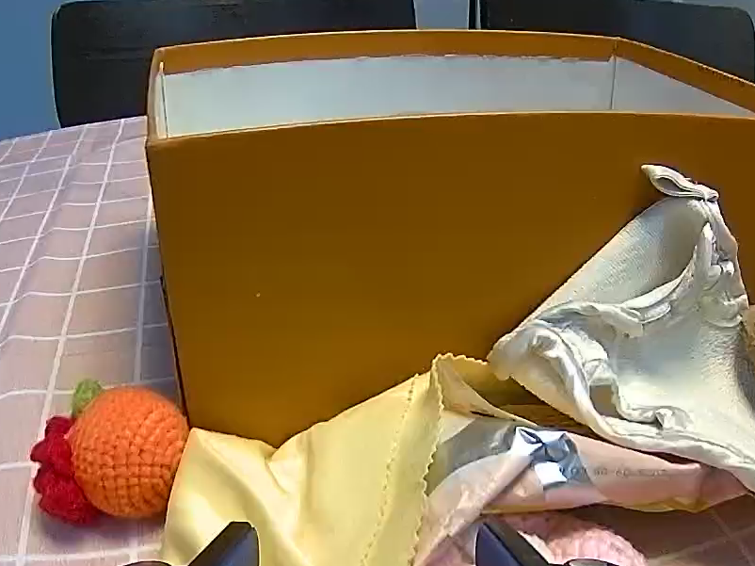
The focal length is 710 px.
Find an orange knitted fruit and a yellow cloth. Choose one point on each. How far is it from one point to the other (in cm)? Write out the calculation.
Orange knitted fruit: pixel (129, 435), depth ≈ 20.1 cm
Yellow cloth: pixel (333, 503), depth ≈ 19.2 cm
Gap across the image ≈ 6.4 cm
Depth gap = 20.1 - 19.2 = 0.9 cm
Straight-line distance = √(gap across the image² + depth gap²) = √(6.4² + 0.9²) = 6.5 cm
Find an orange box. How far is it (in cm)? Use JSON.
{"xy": [364, 205], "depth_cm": 19.8}
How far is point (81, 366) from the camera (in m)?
0.29
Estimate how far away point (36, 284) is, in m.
0.35
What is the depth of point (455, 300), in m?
0.22
